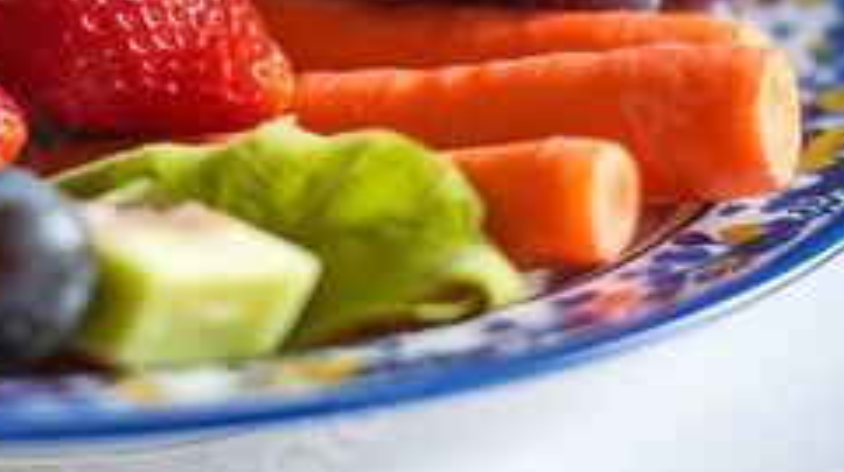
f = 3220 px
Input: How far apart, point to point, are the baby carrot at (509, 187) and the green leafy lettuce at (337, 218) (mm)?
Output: Close to 20 millimeters.
